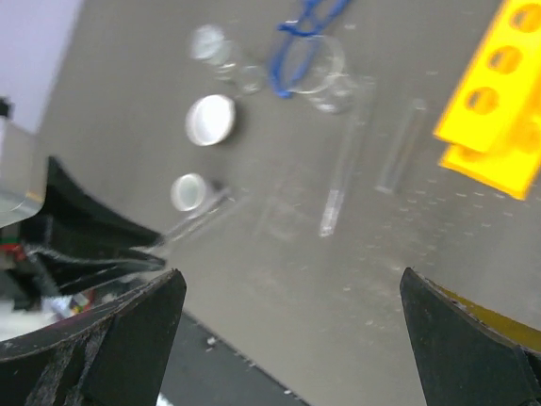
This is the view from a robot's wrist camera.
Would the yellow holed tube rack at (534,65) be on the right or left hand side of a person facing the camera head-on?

left

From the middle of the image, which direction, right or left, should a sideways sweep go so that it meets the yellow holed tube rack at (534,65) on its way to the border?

right

